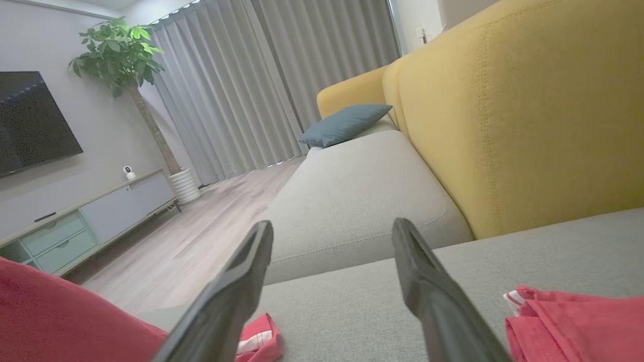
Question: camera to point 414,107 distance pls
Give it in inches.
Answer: 41.3 inches

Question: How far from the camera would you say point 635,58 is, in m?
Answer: 0.393 metres

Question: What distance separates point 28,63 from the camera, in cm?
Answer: 243.4 centimetres

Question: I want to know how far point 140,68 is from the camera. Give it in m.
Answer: 3.100 metres

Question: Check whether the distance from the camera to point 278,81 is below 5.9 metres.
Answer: yes

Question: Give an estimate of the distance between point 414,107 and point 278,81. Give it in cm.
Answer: 296.5 centimetres

